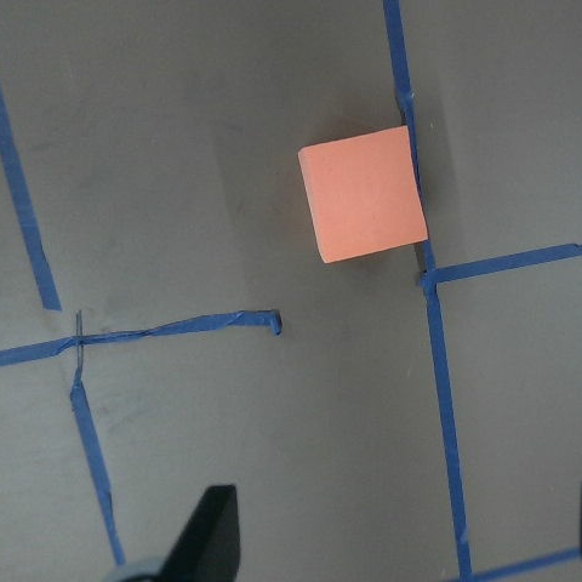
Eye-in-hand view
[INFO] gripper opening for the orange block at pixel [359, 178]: 58 millimetres
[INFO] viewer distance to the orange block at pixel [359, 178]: 300 millimetres
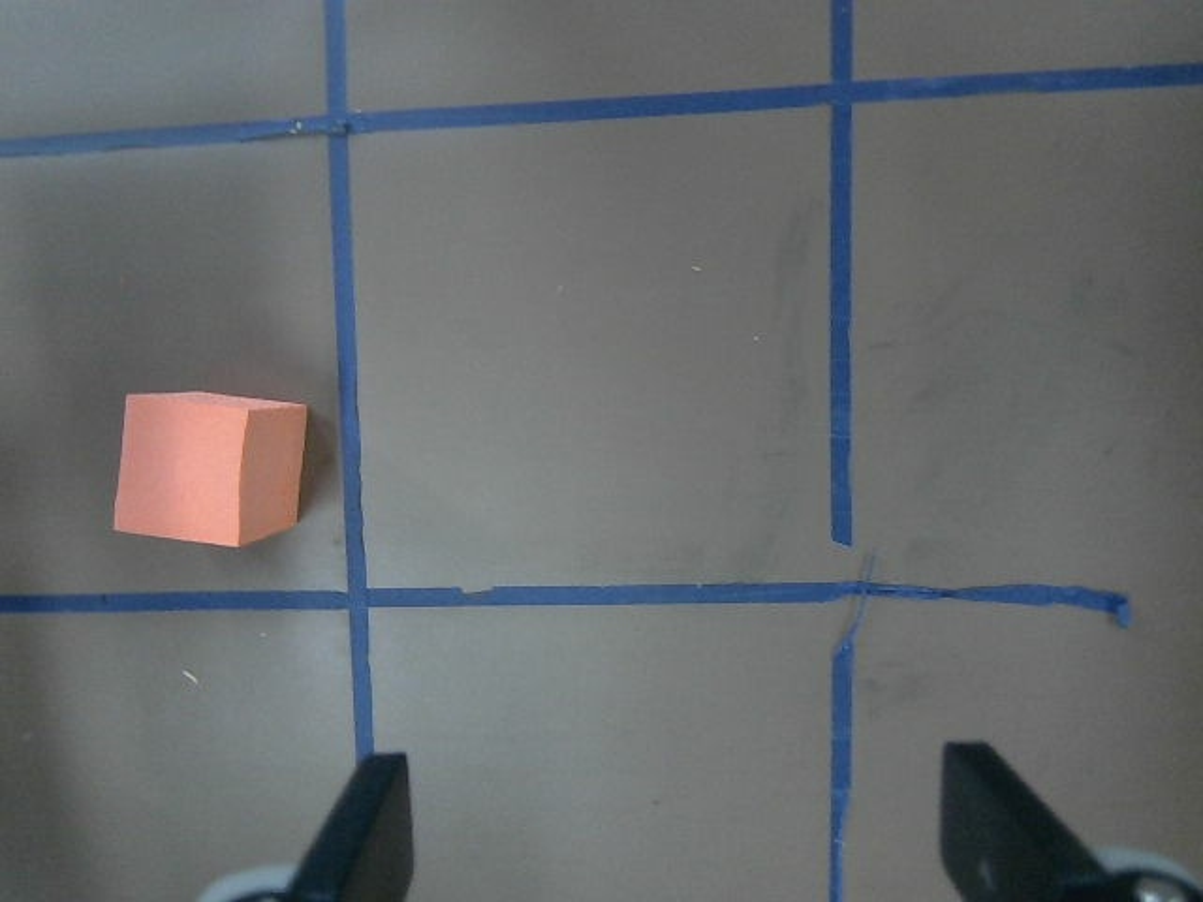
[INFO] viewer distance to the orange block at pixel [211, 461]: 382 millimetres
